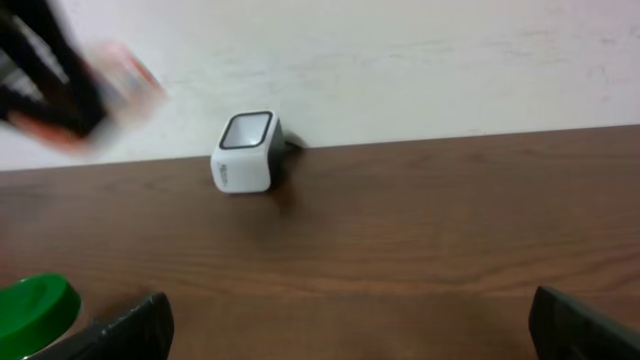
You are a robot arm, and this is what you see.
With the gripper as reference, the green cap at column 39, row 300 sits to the left.
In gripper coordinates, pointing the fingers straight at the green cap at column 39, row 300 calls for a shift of 22.4 centimetres left and 10.6 centimetres down.
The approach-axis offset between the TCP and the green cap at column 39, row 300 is 12.7 centimetres.
